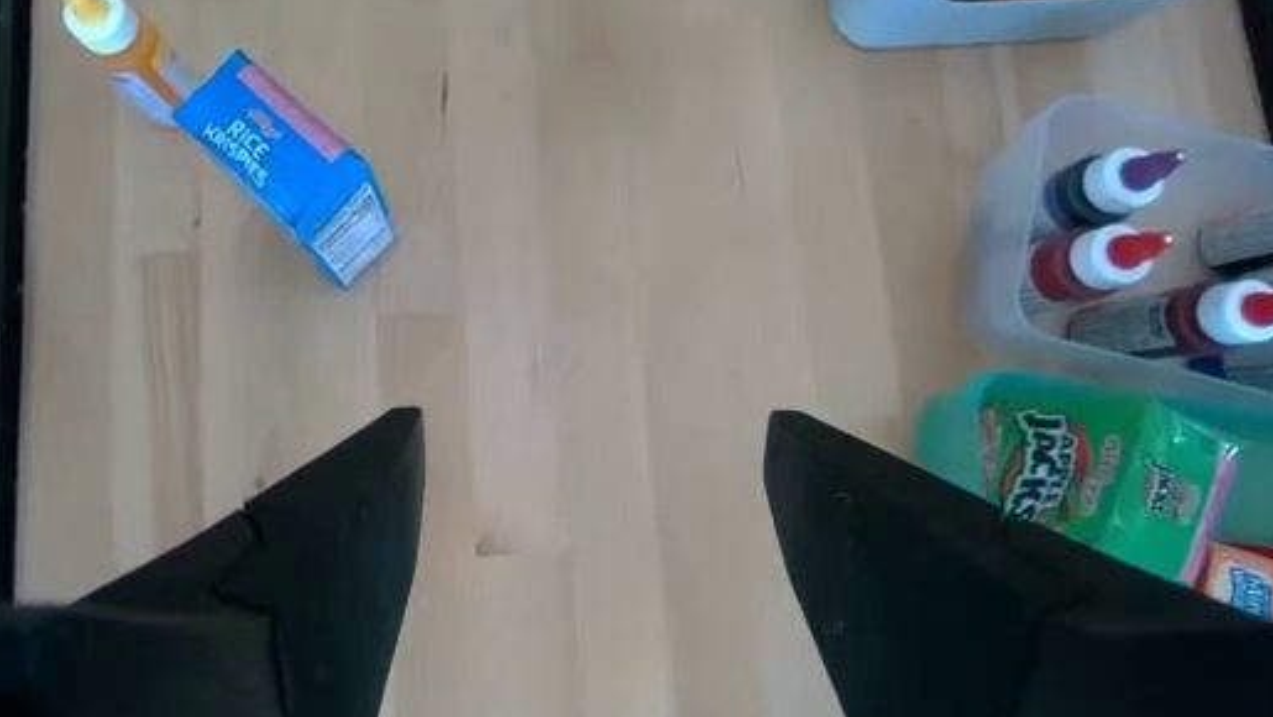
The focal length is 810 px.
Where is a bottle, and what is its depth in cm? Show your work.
Location: (1093, 260)
Edges: (1087, 230), (1102, 295)
Size in pixels = √((1102 - 1087)² + (295 - 230)²) = 67 px
Physical size ≈ 3.0 cm
Depth = focal length × physical size / size in pixels = 810 × 3.0 / 67 = 36.3 cm
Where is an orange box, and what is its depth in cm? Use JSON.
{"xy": [1264, 587], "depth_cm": 30.0}
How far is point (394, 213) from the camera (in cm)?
44.3
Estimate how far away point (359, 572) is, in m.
0.078
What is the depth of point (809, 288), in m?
0.444
